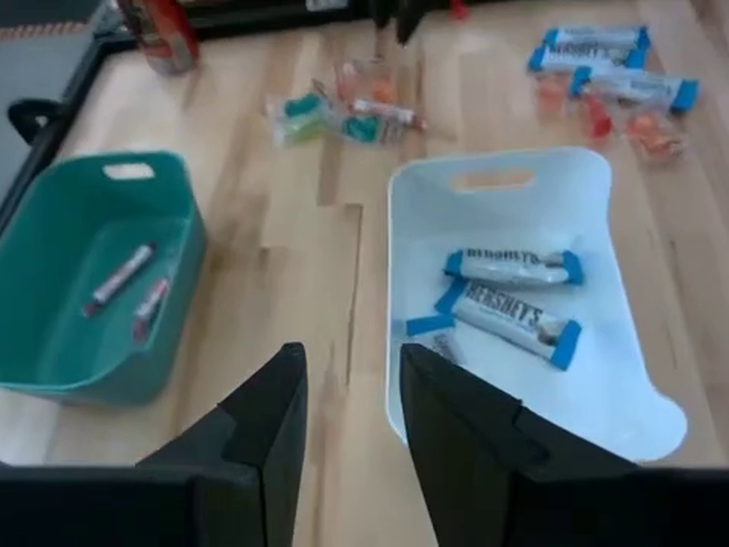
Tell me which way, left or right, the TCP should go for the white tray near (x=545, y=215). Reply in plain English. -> It's right for the white tray near (x=545, y=215).
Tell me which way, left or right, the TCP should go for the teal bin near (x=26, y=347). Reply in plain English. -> It's left for the teal bin near (x=26, y=347).
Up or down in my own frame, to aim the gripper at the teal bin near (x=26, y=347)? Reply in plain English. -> In the end effector's frame, the vertical direction toward the teal bin near (x=26, y=347) is down.
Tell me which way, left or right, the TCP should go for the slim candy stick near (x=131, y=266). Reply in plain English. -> It's left for the slim candy stick near (x=131, y=266).
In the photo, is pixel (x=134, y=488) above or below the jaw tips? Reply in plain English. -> Pixel (x=134, y=488) appears below the jaw tips in the photo.
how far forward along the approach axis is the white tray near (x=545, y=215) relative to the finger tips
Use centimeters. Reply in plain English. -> 25.7 cm more.
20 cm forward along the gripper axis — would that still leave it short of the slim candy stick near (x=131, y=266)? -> Yes.
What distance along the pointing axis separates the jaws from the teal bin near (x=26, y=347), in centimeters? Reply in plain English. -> 25.5 cm from the fingertips.
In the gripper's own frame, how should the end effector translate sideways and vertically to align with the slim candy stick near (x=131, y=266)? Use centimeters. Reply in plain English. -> Go 16.9 cm to the left and 8.3 cm down.
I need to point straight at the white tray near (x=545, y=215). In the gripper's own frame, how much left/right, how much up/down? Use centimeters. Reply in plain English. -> To center the white tray near (x=545, y=215) on the tool axis, the gripper moves 16.2 cm to the right and 2.4 cm down.
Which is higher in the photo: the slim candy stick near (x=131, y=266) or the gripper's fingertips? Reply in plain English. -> The slim candy stick near (x=131, y=266) is higher in the photo.
